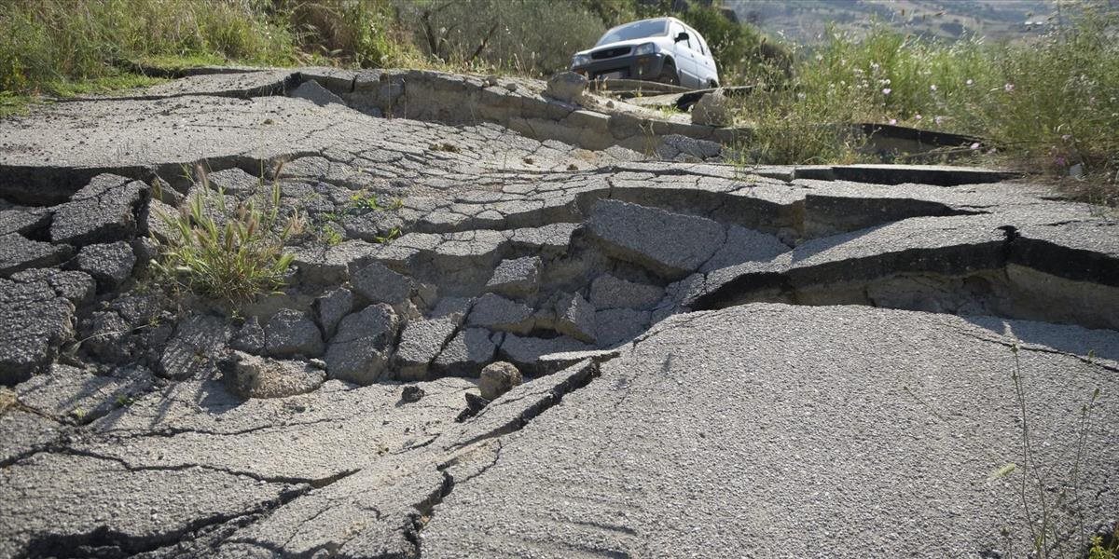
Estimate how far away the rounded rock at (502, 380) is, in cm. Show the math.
Opposite edges: (479, 391), (518, 368)
Actual span ≈ 17.1 cm
Apparent span = √((518 − 479)² + (391 − 368)²) = 45 px
Focal length ≈ 860 px
Depth = focal length × actual span ÷ apparent span = 860 × 17.1 ÷ 45 = 326.8 cm
